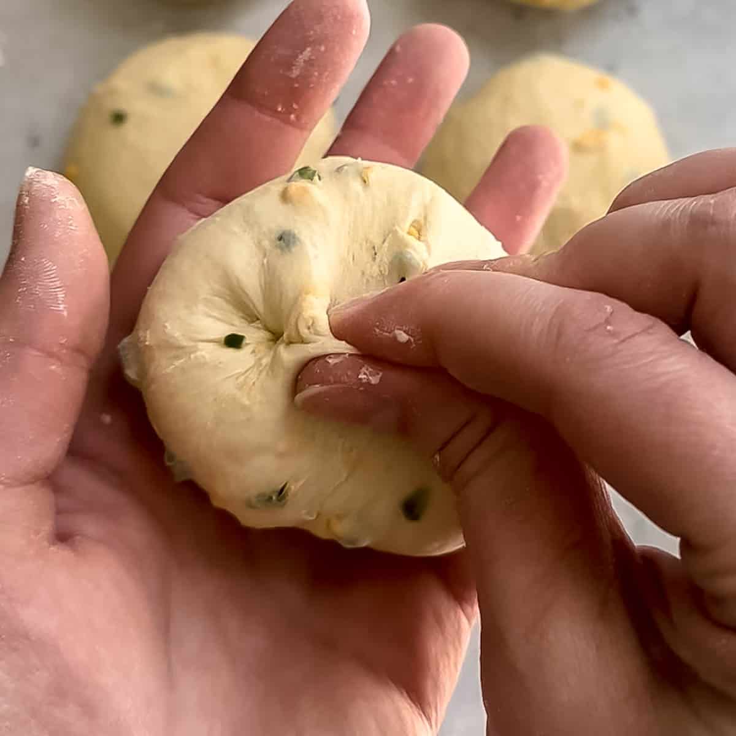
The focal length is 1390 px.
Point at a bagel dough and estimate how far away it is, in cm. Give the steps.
Position in the image: (279, 334)
Edge pixels: (287, 525), (305, 169)
Span in the image = √((305 - 287)² + (525 - 169)²) = 356 px
Real span ≈ 7.0 cm
Distance = focal length · real span / span in the image = 1390 · 7.0 / 356 = 27.3 cm
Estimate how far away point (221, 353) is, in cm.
27.0
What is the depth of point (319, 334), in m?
0.26
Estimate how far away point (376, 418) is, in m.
0.26
